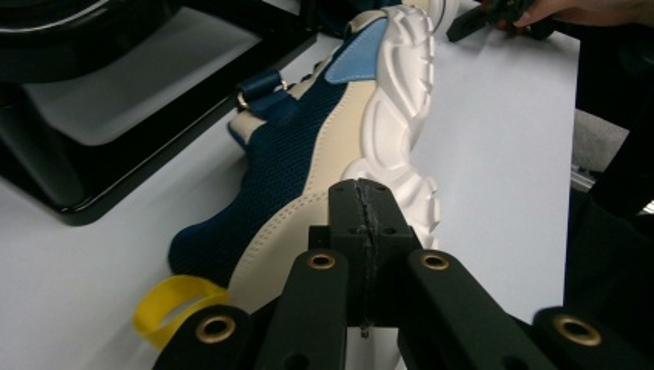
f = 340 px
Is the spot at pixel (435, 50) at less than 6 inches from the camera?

No

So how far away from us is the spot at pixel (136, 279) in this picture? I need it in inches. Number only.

6.8

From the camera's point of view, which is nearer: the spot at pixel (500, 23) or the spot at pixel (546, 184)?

spot at pixel (546, 184)

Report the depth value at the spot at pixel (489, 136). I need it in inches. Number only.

11.4

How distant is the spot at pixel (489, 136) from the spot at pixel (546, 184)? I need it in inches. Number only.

2.3

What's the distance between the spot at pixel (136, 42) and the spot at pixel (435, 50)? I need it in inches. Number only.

12.3

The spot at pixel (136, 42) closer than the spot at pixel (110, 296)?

Yes

